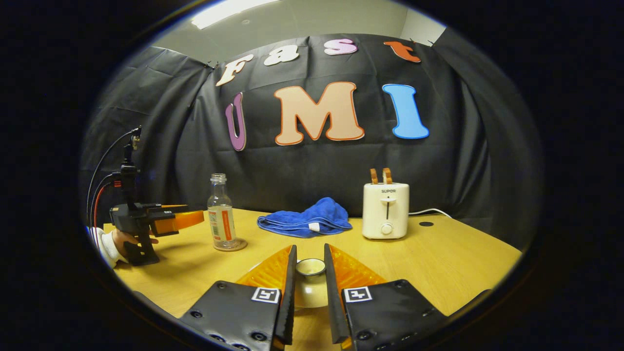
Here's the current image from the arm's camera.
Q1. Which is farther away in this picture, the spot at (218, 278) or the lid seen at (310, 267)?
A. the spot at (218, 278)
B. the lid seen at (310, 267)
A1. A. the spot at (218, 278)

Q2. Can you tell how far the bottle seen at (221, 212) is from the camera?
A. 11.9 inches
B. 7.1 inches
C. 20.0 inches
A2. A. 11.9 inches

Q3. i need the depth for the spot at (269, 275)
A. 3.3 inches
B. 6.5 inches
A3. A. 3.3 inches

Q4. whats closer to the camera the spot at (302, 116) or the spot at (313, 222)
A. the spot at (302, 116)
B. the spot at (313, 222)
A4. B. the spot at (313, 222)

